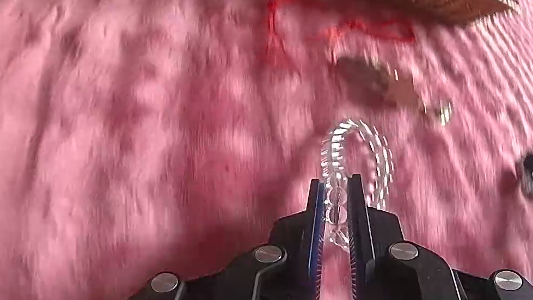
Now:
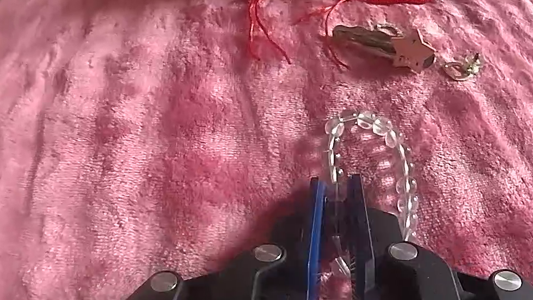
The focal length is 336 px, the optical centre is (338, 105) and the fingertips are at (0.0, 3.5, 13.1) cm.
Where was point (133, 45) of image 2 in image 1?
[151, 25]
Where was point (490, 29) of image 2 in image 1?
[460, 80]
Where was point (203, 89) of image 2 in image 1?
[224, 87]
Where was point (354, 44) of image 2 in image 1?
[354, 75]
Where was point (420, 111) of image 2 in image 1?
[403, 142]
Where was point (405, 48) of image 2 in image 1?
[398, 87]
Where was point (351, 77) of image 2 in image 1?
[350, 102]
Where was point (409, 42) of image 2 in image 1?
[402, 82]
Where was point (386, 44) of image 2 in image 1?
[381, 81]
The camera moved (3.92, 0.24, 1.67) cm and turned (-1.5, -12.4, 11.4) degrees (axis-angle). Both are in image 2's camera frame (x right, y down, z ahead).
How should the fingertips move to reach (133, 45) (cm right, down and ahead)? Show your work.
In image 1: (151, 25)
Lens distortion: too large to triangulate
Depth: about 15.2 cm
Right of the camera: about -10.9 cm
Down from the camera: about -3.2 cm
From the fingertips = (right, down, depth) - fingertips = (-10.9, -3.2, 15.2) - (0.0, 3.5, 13.1) = (-10.9, -6.7, 2.1) cm
If I closed now, would that point be between the fingertips? no
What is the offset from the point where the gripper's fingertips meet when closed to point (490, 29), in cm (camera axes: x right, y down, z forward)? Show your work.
In image 1: (460, 80)
Lens distortion: too large to triangulate
Depth: about 22.5 cm
Right of the camera: about 11.2 cm
Down from the camera: about -5.6 cm
From the fingertips = (right, down, depth) - fingertips = (11.2, -5.6, 22.5) - (0.0, 3.5, 13.1) = (11.2, -9.1, 9.4) cm
If I closed now, would that point be between the fingertips? no
